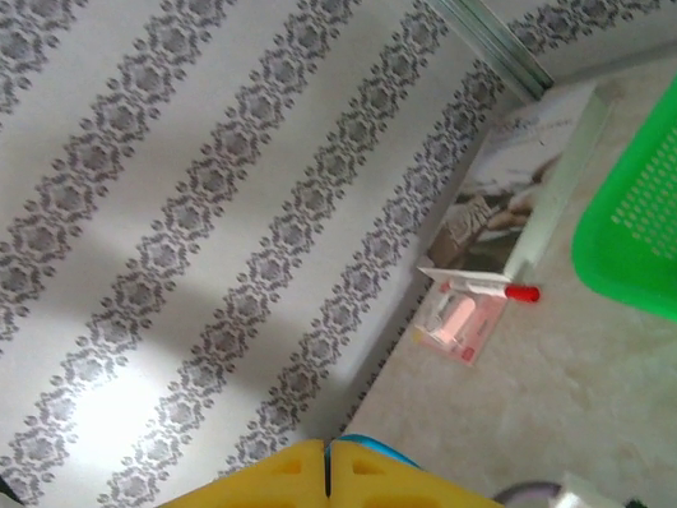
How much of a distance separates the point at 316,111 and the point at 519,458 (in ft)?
1.665

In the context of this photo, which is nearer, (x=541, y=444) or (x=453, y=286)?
(x=541, y=444)

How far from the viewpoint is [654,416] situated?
389 mm

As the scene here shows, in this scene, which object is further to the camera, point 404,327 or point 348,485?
point 404,327

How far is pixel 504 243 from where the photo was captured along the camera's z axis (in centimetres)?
59.2

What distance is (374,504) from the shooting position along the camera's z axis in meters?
0.069

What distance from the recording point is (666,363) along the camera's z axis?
1.333ft

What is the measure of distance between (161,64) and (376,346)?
503 mm

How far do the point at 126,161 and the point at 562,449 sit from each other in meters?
0.579

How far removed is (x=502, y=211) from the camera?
24.75 inches

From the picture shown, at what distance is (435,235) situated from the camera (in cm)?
73.0

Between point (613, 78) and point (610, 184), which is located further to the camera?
point (613, 78)

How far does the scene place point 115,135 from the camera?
24.45 inches

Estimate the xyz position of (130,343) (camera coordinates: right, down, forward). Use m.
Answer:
(-0.277, 0.120, 0.652)

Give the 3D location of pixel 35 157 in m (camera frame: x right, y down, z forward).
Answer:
(-0.363, -0.115, 0.589)

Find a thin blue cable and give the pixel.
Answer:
[371, 444]

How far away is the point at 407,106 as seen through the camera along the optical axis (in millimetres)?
770

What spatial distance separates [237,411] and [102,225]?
1.047 feet
